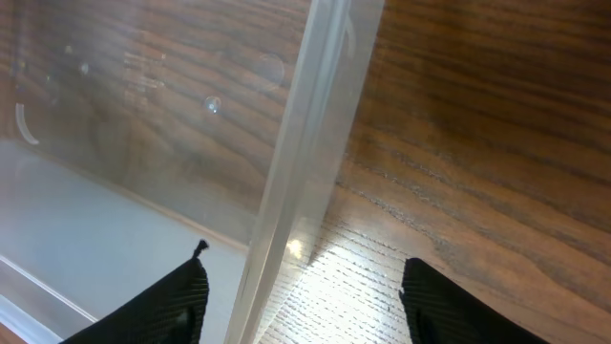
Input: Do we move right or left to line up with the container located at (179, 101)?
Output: left
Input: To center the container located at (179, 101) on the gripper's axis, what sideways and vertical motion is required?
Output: left: 8.2 centimeters; up: 2.8 centimeters
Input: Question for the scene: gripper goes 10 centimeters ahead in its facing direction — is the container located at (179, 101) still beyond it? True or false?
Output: true
